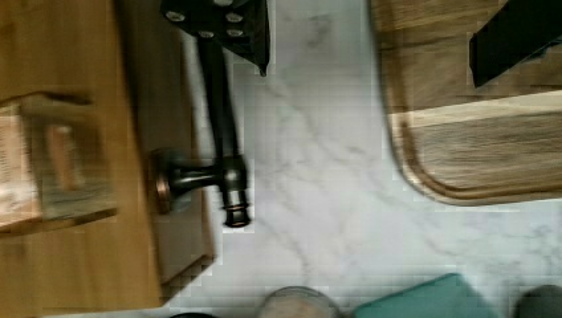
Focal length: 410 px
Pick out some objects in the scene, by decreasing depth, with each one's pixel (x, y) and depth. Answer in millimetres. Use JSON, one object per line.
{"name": "wooden cutting board", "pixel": [459, 143], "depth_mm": 359}
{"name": "small wooden box", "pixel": [53, 166], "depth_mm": 229}

